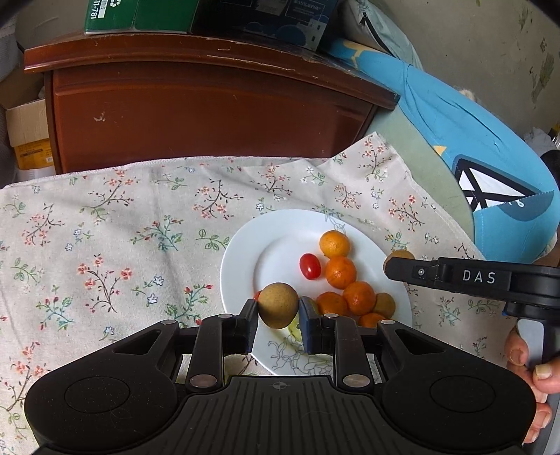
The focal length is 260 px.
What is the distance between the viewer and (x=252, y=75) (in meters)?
0.251

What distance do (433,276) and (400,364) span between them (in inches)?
4.17

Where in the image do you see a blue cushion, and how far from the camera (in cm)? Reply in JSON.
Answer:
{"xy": [490, 174], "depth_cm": 22.7}

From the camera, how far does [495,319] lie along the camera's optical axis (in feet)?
0.781

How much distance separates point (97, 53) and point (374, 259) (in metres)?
0.376

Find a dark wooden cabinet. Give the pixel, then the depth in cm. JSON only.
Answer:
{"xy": [196, 112], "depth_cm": 26.6}

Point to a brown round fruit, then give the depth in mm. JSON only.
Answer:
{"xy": [384, 305], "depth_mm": 235}

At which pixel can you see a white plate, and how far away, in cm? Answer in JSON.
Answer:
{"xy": [244, 259], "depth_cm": 23.7}

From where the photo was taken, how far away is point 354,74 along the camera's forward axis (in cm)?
28.5

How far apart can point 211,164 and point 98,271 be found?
0.637 feet

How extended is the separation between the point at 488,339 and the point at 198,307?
14.02 inches

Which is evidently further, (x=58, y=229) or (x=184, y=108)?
(x=184, y=108)

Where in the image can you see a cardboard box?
[29,133]

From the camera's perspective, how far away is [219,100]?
265 mm

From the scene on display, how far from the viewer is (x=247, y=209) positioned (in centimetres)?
29.1

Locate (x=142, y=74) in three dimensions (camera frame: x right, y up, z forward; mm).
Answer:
(-143, 173, 200)

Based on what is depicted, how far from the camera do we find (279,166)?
1.203 feet

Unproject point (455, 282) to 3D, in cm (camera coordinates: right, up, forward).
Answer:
(9.6, -2.2, 11.9)

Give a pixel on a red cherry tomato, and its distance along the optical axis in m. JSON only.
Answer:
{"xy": [310, 265], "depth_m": 0.248}

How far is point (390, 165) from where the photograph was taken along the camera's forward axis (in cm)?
35.4

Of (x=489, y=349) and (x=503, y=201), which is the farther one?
(x=489, y=349)

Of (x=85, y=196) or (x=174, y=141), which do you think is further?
(x=174, y=141)

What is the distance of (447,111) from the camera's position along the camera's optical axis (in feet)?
0.861
